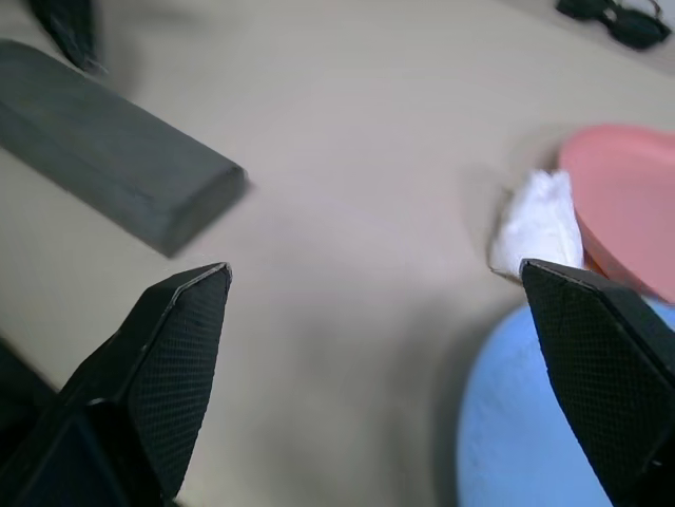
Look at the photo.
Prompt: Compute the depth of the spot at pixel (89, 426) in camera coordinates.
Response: Close to 5.3 cm.

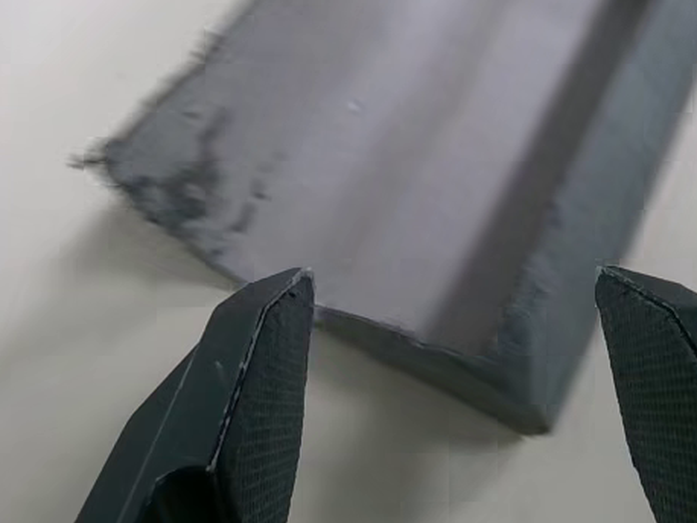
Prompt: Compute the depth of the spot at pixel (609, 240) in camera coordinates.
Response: Close to 12.9 cm.

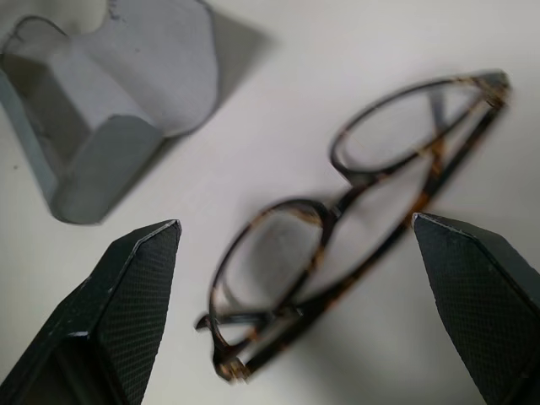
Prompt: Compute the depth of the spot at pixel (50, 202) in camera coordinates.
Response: Close to 14.1 cm.

